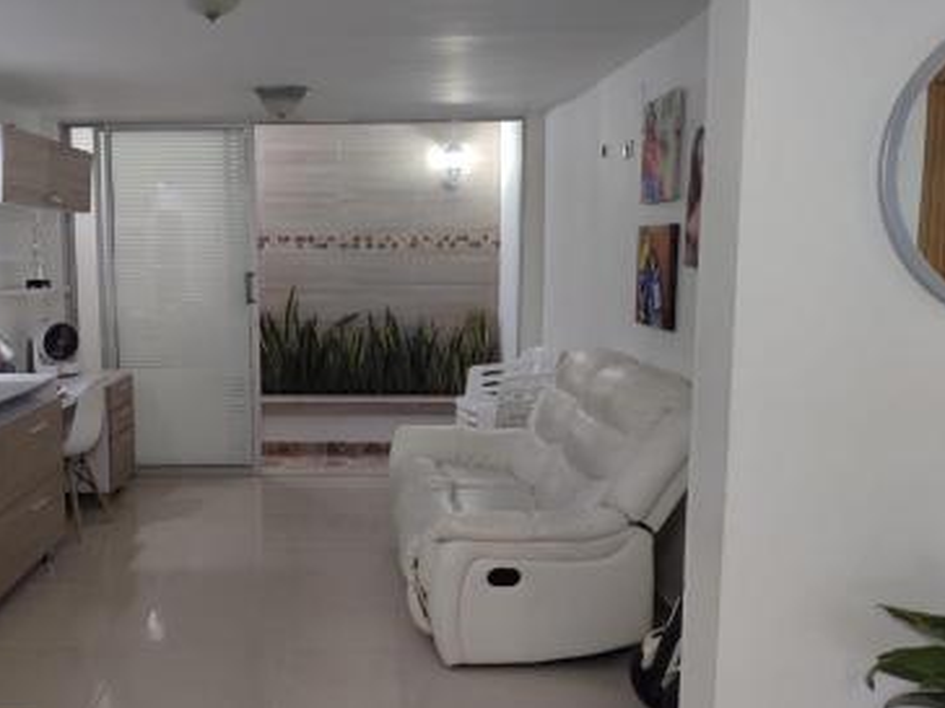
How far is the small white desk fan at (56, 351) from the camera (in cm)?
505.5
